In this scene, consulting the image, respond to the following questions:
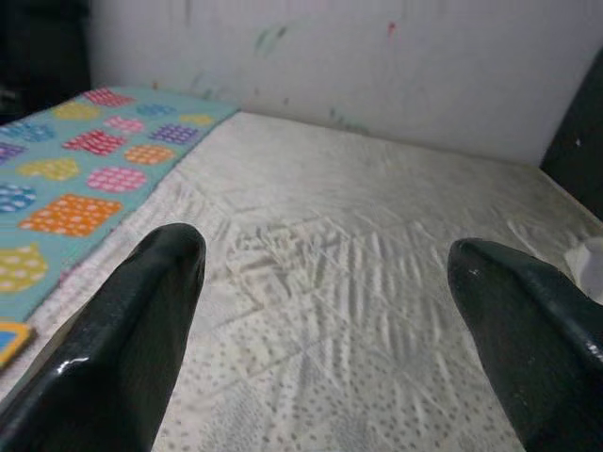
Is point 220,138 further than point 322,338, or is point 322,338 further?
point 220,138

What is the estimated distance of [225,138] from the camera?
117.2 centimetres

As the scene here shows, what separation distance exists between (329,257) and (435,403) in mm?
321

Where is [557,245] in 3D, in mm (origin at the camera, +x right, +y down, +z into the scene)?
(626, 45, 942)

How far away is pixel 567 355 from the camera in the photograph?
6.0cm

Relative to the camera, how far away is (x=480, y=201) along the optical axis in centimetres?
108.6

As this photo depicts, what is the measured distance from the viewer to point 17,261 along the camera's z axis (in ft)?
1.992

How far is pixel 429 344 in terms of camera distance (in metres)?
0.591

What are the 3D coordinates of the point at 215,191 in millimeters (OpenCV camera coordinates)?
(-206, -82, 893)

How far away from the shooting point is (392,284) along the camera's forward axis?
0.700 metres

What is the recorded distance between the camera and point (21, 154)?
2.920 ft

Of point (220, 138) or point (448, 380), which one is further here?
point (220, 138)

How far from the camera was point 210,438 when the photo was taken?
1.386 ft

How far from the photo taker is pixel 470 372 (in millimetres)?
557

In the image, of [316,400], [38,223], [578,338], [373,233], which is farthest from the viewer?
[373,233]

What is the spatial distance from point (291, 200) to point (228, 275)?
31.3 centimetres

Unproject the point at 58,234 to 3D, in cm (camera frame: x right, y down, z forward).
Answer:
(-43.3, 1.4, 67.7)

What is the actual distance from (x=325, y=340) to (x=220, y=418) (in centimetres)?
18.5

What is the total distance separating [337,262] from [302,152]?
547 mm

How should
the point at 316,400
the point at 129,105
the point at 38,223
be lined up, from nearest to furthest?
the point at 316,400, the point at 38,223, the point at 129,105

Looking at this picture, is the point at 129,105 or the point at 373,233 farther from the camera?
the point at 129,105

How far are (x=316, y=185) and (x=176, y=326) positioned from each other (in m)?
0.927

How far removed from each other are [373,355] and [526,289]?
51.9cm
